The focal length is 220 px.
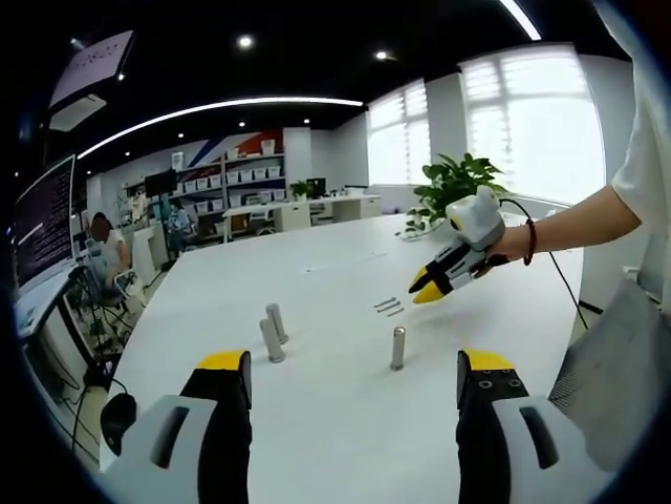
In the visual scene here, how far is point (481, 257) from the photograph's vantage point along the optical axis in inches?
10.71

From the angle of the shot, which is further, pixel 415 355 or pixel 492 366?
pixel 415 355

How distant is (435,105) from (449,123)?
1.333 feet

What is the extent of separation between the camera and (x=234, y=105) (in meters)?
3.401

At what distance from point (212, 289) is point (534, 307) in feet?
2.491

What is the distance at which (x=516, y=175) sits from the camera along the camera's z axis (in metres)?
1.830

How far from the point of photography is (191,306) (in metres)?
0.412

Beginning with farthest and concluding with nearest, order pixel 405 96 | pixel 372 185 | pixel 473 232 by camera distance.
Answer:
pixel 372 185, pixel 405 96, pixel 473 232

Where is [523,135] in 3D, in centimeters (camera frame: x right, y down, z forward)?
(187.2, -129.7, 159.0)

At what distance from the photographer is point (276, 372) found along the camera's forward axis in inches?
10.15

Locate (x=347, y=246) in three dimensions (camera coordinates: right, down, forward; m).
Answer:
(-0.011, -0.035, 0.810)

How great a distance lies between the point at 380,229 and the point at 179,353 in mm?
947

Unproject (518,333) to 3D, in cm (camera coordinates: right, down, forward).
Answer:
(28.2, 13.0, 27.9)

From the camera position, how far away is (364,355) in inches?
11.44

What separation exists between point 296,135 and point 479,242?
18.536ft

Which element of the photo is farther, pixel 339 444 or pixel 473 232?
pixel 473 232

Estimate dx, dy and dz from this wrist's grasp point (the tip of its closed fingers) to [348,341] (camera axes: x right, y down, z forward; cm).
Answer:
(-0.7, 7.2, 20.5)

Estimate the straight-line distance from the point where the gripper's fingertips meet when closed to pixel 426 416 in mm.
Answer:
154

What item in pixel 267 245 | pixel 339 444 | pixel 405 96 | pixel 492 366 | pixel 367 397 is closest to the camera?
pixel 492 366

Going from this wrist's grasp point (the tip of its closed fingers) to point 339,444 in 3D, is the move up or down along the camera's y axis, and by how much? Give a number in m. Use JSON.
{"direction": "down", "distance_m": 0.126}

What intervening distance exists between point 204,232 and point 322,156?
3441mm

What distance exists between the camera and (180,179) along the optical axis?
3736 millimetres

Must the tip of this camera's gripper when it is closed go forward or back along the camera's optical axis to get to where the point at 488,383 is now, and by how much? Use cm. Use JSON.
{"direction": "back", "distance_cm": 4.8}

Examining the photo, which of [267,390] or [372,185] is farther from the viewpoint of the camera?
[372,185]

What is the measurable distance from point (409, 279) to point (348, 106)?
5214 millimetres

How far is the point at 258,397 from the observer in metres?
0.214

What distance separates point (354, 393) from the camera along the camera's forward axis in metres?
0.227
